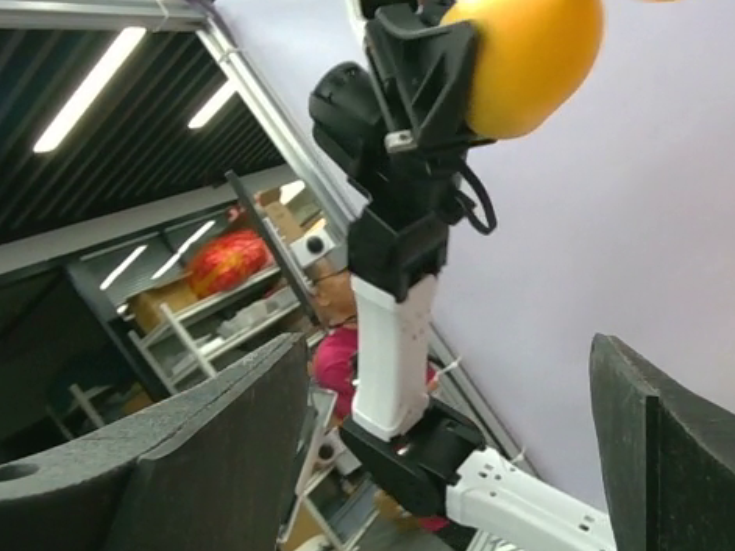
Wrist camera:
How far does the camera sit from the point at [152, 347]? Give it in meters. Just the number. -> 4.459
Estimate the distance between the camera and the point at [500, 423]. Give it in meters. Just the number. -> 0.918
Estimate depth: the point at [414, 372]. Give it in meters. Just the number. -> 0.618
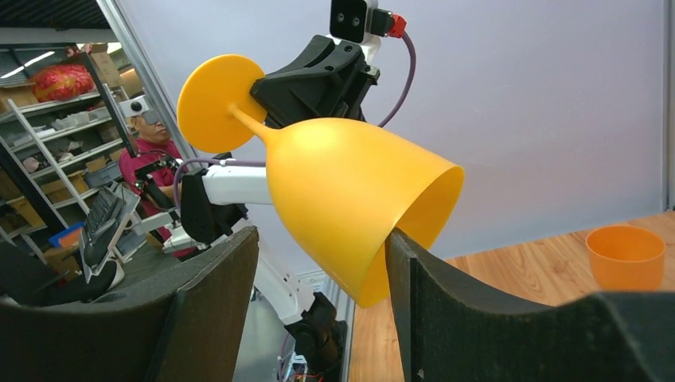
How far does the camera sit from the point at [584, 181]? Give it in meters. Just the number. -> 0.753
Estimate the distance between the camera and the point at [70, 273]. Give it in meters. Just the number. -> 2.948
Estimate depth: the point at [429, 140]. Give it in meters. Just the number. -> 0.766
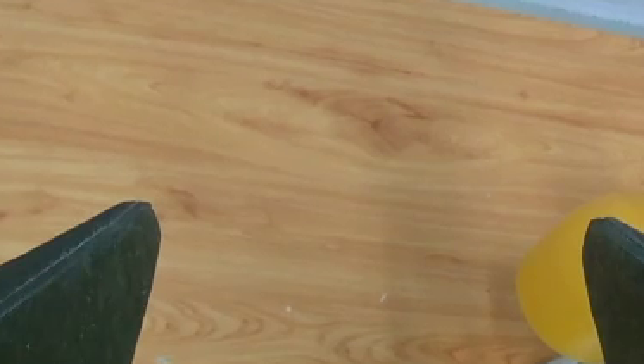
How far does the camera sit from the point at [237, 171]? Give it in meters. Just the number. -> 0.521
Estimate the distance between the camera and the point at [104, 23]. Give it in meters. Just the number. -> 0.559
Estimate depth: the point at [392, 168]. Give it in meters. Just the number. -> 0.552
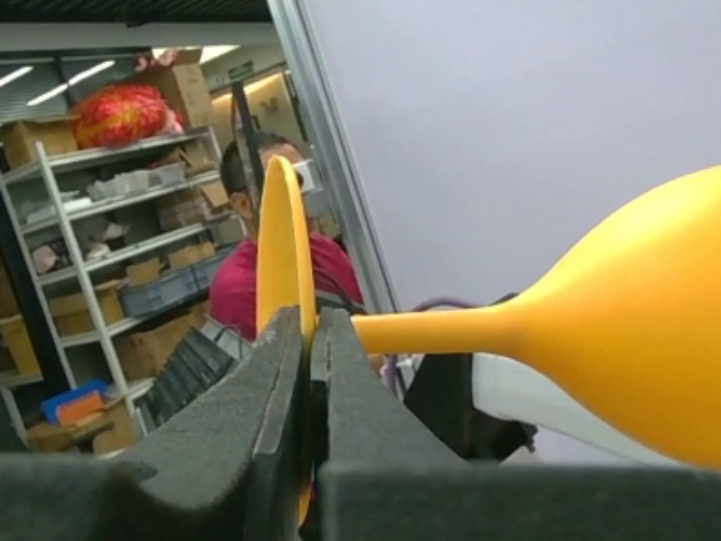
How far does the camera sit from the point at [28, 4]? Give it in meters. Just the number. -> 4.220
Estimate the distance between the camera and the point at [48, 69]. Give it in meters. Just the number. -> 4.545
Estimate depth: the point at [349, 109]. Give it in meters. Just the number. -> 0.901
